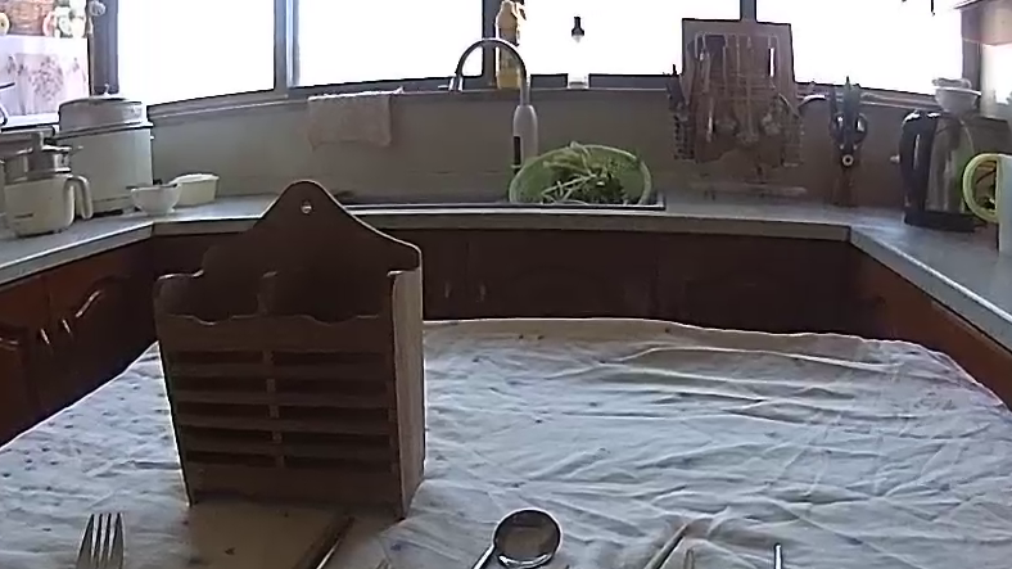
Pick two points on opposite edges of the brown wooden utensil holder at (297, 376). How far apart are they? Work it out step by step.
Actual span ≈ 19.2 cm
Edges: (286, 188), (292, 508)
Span in pixels = √((292 − 286)² + (508 − 188)²) = 320 px
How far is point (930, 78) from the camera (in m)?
1.849
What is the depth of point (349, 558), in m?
0.397
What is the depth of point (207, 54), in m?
2.160
